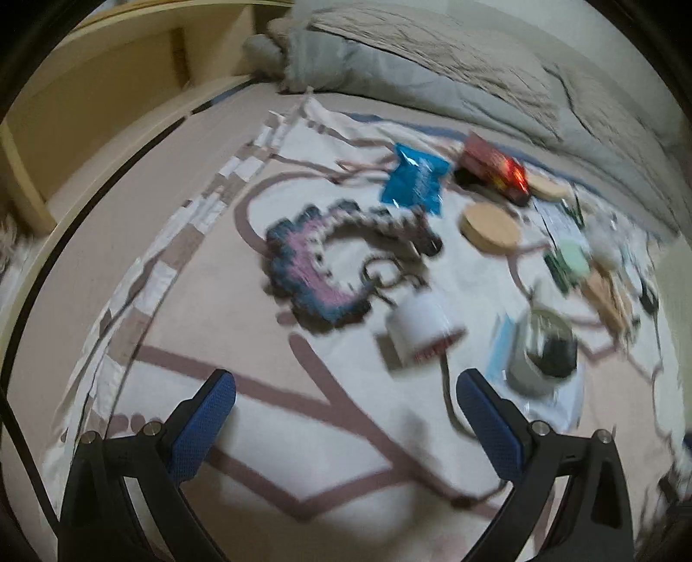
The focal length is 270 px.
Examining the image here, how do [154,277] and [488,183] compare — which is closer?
[154,277]

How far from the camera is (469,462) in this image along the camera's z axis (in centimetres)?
12.2

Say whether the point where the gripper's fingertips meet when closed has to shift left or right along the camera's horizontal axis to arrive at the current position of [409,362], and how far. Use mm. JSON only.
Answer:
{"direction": "right", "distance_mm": 42}

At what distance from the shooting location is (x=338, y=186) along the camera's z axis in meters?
0.24

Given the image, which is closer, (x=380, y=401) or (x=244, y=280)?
(x=380, y=401)

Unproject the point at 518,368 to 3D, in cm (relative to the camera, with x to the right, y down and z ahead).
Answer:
(11.6, 4.7, 14.4)

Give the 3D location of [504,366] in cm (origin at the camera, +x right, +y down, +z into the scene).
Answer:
(11.3, 4.9, 15.7)

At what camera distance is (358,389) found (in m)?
0.15

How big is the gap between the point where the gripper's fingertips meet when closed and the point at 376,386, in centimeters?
3.2

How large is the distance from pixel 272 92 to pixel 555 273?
0.67 metres

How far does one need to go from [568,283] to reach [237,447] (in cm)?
31.3

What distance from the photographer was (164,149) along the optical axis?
0.31 m

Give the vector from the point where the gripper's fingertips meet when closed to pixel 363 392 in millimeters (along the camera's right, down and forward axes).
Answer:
(12, 20, 15)

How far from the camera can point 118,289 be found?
145mm

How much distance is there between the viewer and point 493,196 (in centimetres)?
26.2

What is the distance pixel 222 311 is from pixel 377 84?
0.57 metres

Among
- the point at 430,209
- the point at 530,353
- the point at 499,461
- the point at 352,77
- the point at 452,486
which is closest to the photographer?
the point at 499,461

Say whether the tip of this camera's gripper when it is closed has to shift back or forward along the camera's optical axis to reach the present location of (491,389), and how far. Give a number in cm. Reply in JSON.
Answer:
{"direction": "back", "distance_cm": 4.4}

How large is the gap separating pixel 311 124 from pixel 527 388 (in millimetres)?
346

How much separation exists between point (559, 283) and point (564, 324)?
78 mm

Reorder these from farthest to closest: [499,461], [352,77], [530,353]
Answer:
[352,77], [530,353], [499,461]

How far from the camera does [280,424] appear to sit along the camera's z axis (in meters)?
0.13

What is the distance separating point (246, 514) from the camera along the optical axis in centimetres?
9.5

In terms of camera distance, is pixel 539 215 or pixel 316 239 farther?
pixel 539 215

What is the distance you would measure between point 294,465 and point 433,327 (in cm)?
10.2

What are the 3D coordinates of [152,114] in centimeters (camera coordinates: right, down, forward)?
(-45.9, -43.8, 39.6)

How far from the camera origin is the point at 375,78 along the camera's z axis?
43.1 cm
